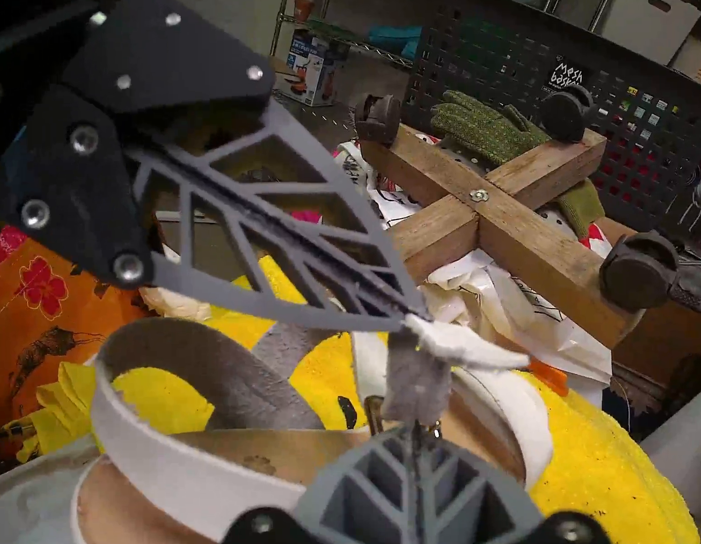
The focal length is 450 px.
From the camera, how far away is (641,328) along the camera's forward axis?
1513 mm

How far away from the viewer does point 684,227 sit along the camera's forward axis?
5.723ft

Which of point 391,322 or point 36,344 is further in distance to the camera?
point 36,344

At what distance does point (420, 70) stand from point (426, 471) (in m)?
0.716

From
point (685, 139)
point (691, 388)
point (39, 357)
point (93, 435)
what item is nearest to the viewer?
point (93, 435)

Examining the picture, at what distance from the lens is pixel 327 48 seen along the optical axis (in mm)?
2219

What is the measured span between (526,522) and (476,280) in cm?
30.5

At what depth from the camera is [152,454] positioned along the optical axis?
106 mm

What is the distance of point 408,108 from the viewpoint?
727mm

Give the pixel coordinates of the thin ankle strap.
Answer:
(459, 350)

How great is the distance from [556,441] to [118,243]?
0.287 meters

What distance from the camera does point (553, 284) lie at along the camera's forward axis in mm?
323

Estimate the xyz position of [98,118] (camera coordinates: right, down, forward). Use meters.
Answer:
(-0.044, -0.027, 0.079)

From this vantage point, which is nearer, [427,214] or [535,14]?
[427,214]

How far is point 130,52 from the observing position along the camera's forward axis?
3.17 inches

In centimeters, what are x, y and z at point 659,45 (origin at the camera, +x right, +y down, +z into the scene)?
(119.1, -92.2, 152.6)

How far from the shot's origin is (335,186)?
0.099 meters

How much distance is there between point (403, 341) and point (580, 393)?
15.08 inches
